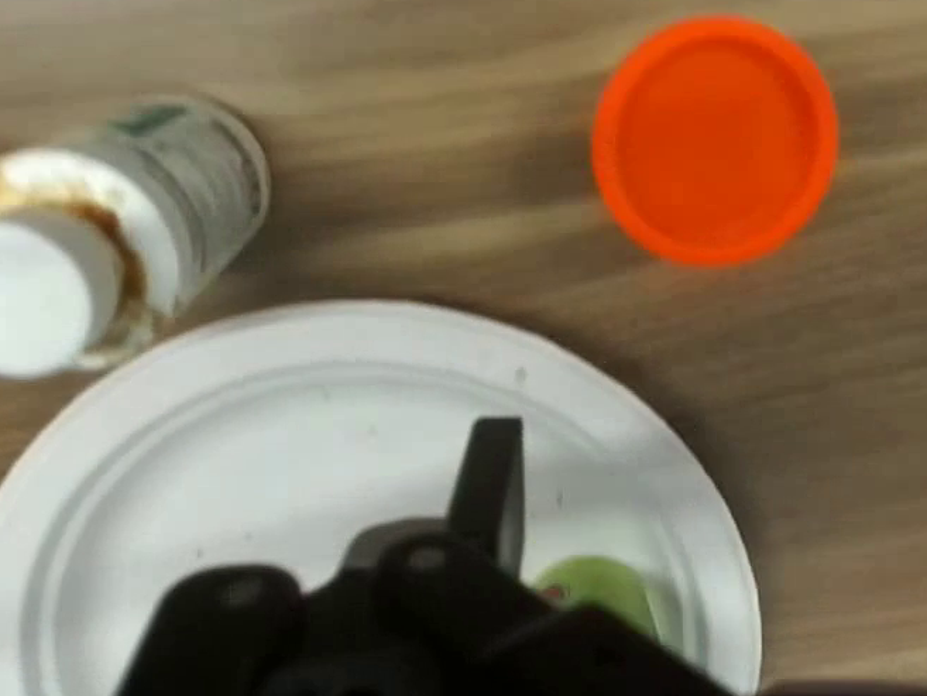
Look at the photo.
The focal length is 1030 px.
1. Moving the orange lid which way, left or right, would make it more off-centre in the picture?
right
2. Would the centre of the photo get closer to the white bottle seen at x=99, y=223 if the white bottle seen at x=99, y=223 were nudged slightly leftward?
no
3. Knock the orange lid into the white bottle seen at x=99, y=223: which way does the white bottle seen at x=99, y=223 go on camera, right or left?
left
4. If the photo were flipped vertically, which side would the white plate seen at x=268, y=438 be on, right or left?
left
